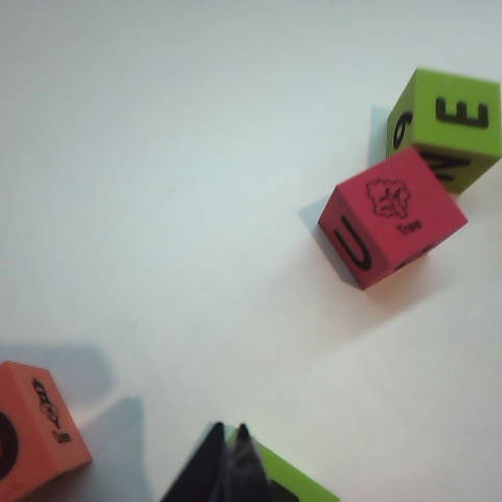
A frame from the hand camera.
### Say whether the lime-green cube near (x=447, y=115) is less than 180 millimeters from the pincer tips.
no

### Say whether the orange block near (x=7, y=436) is less than 200 millimeters from the pincer tips.
yes

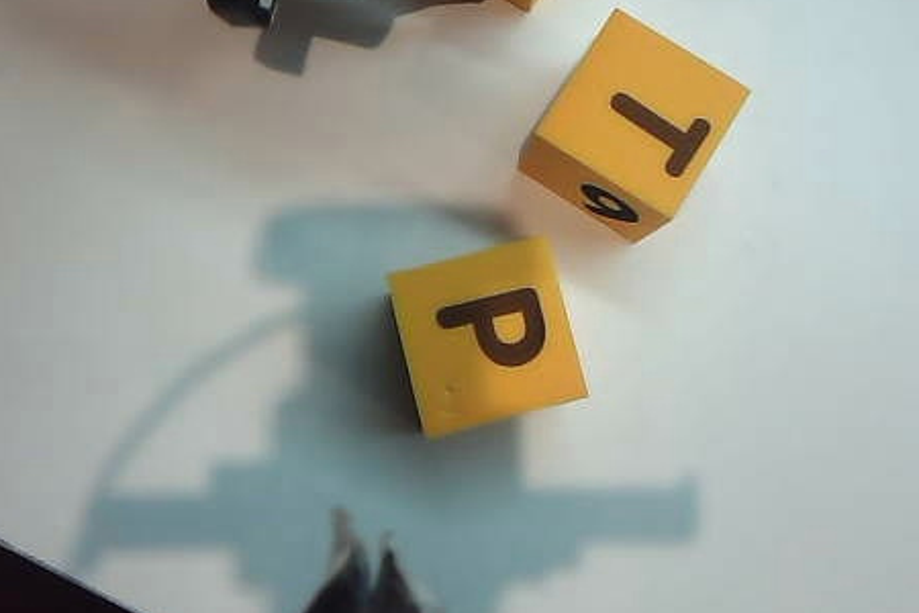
### Say whether the yellow cube near (x=478, y=317) is less than 90 millimeters from the pincer tips.
no

